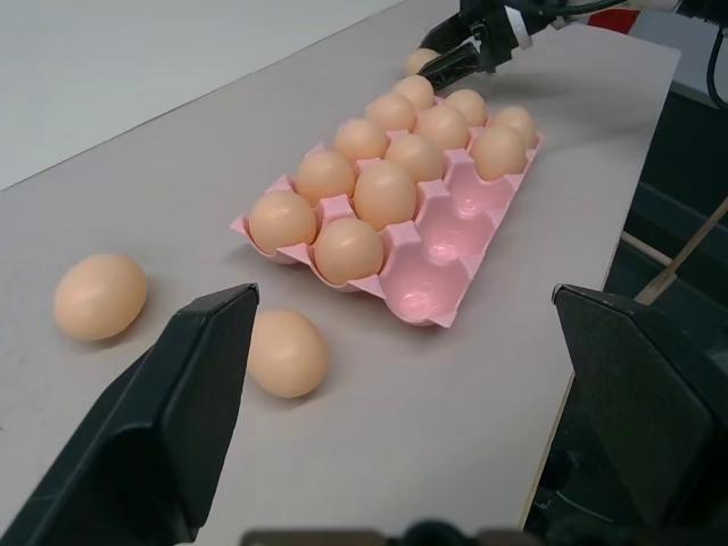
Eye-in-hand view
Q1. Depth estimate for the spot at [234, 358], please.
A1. ~0.085 m

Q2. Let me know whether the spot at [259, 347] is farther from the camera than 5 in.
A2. yes

